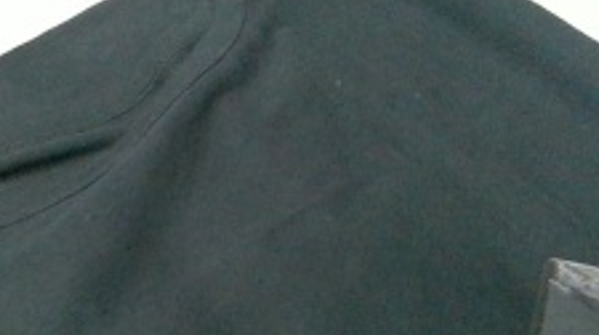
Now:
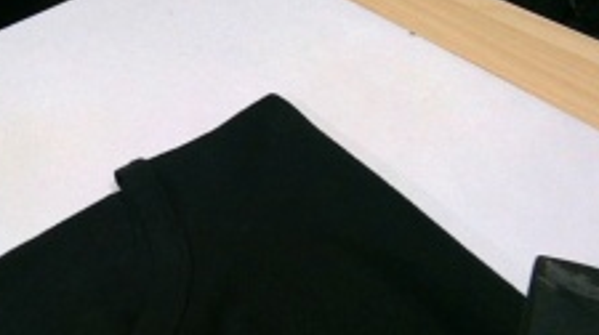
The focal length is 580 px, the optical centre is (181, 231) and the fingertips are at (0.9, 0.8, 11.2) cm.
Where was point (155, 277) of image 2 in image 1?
[215, 15]
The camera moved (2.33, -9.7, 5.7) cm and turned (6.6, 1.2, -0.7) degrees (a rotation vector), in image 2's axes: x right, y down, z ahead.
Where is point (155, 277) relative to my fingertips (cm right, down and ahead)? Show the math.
Match in image 1: (215, 15)
Lens distortion: small
Without the rotation = (215, 15) rotated by (-6.6, -1.2, 0.7) degrees = (204, 89)
Shift in y = 89 - 277 = -188 px
Pixels from centre = 89 - 231 = -142 px
Depth = (focal length * move down - pixels from centre * move ahead) / shift = (580 * (-9.7) - (-142) * 5.7) / (-188) = (-5626 - (-809.4)) / (-188) = -4816.6 / (-188) = 25.6 cm
Right of the camera = (x - centre x) * depth / focal length = (155 - 181) * 25.6 / 580 = -1.1 cm
Down from the camera = (y - centre y) * depth / focal length = (277 - 231) * 25.6 / 580 = 2.0 cm
From the fingertips = (right, down, depth) - fingertips = (-1.1, 2.0, 25.6) - (0.9, 0.8, 11.2) = (-2.0, 1.2, 14.4) cm
Would closing now pinch that exact spot? no
